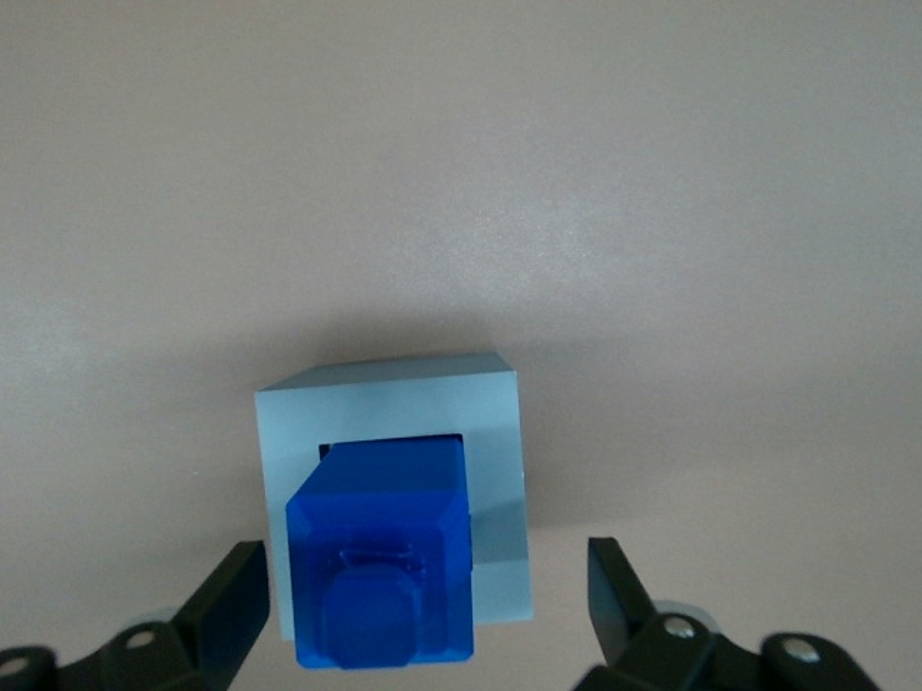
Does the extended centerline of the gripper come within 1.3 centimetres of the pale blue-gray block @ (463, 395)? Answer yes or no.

No

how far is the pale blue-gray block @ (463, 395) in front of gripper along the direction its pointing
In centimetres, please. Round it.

I'd say 5 centimetres.

